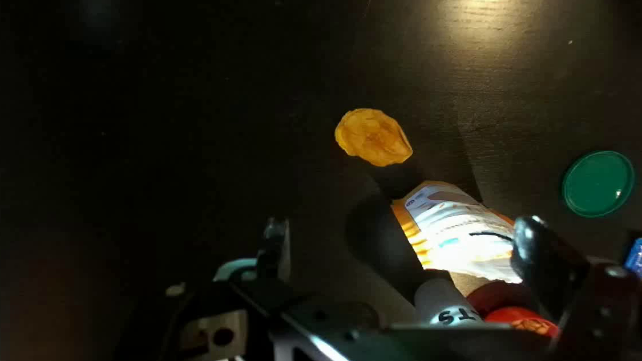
What depth does the camera see the surface at <165, 110> at? A rough figure will do.
Answer:
It's about 47 centimeters away.
What's the z-distance of the surface at <602, 137> from the camera? A rough figure will do.
Answer:
Close to 51 centimeters.
Find the depth of the surface at <73, 309>. A rough figure will do.
Answer:
That's 55 centimeters.
I need to know: is the surface at <14, 97> over 20 centimeters from the camera? Reply YES or NO.
Answer:
YES.
